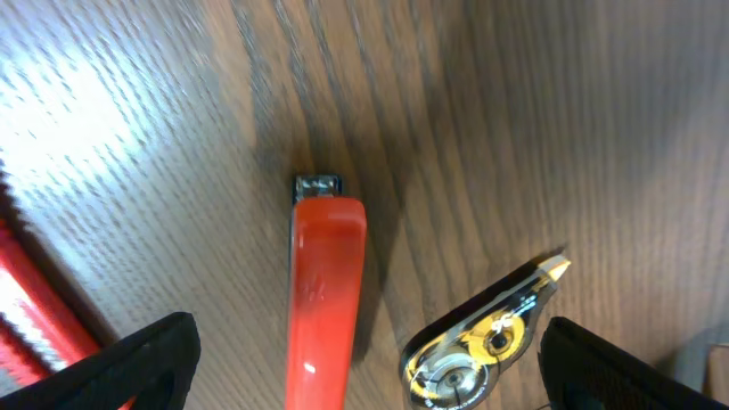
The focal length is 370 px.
(1) How far off are the gripper fingertips from the red box cutter located at x=330, y=221?
Solution: About 3.1 centimetres.
